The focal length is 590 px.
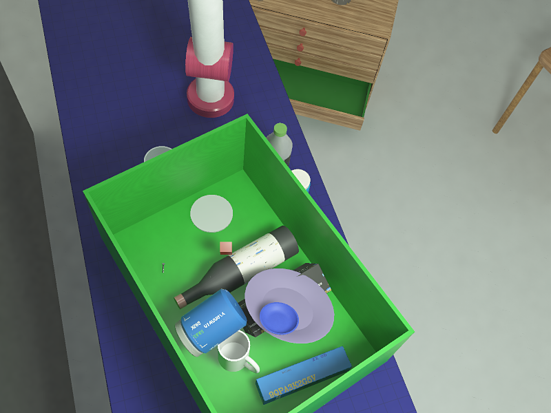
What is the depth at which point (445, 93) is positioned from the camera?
104.25 inches

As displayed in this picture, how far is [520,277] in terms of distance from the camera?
2.232 m

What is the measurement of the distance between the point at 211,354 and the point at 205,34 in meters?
0.713

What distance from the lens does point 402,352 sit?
6.742 feet

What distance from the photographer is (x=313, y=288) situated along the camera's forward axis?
1.283 m

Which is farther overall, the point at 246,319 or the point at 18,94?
the point at 18,94

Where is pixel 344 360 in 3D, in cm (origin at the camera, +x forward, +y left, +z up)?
(126.9, -14.7, -33.0)

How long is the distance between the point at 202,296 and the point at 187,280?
0.250 feet

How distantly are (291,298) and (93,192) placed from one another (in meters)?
0.470

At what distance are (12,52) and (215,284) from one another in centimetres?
181.6

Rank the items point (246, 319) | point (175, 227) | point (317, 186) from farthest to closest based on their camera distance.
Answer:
point (317, 186)
point (175, 227)
point (246, 319)

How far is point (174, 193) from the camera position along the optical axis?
1.426 metres

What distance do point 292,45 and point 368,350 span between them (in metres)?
1.412

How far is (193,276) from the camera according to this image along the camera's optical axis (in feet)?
4.515

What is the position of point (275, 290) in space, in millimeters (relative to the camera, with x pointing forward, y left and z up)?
(1259, -1, -180)

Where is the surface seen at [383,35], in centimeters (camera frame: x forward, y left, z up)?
(221.1, -40.3, 64.0)

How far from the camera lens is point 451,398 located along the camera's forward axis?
78.40 inches

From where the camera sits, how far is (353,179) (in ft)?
7.831

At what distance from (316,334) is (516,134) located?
1776 mm

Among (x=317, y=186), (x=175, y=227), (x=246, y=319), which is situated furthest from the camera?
(x=317, y=186)

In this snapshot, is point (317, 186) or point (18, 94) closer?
point (317, 186)

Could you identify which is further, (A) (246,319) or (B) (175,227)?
(B) (175,227)

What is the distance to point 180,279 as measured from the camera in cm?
137.0
